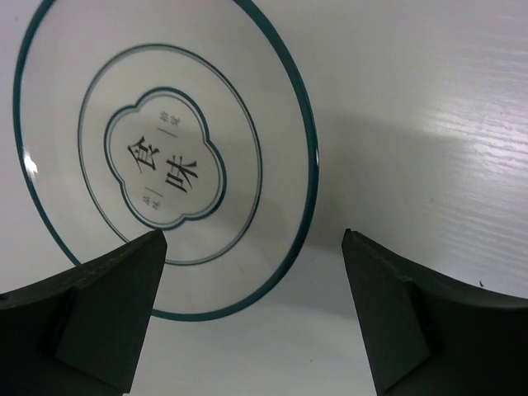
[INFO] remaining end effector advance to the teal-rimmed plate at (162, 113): 5.8 cm
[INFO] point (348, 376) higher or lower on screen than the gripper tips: lower
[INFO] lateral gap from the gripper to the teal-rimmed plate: left by 4.7 cm
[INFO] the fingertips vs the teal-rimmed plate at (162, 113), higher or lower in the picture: lower
